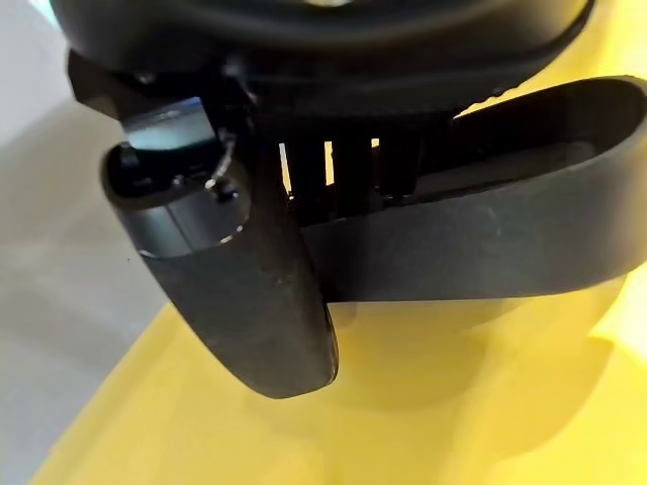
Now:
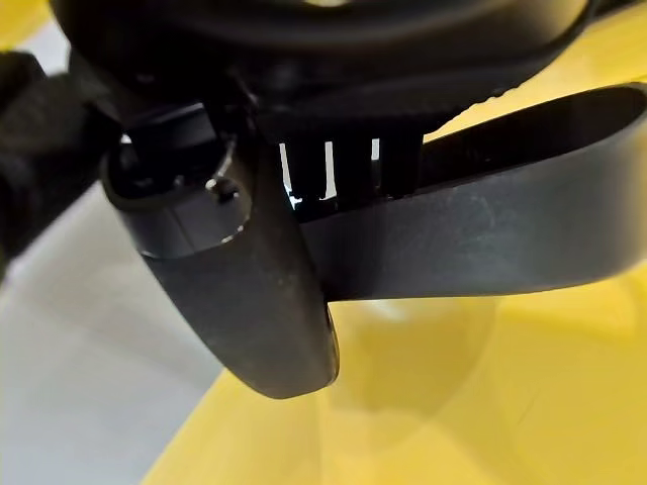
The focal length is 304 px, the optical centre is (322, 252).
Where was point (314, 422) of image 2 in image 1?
hidden
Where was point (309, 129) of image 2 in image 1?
on the gripper
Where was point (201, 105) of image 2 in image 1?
on the gripper
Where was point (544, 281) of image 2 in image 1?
on the gripper
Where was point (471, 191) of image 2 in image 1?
on the gripper
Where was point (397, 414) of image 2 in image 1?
hidden
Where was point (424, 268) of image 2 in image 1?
moved
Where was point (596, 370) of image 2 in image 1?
hidden
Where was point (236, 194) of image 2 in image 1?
on the gripper
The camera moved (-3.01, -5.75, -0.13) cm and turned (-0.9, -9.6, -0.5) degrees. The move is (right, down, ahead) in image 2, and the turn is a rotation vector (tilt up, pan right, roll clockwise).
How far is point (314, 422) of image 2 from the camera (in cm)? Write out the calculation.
Same point in image 1: hidden, so can't triangulate
Depth by eye ~ 20.8 cm
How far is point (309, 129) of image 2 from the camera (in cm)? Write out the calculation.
Same point in image 1: it moves with the camera, so can't triangulate
Depth by eye ~ 6.1 cm
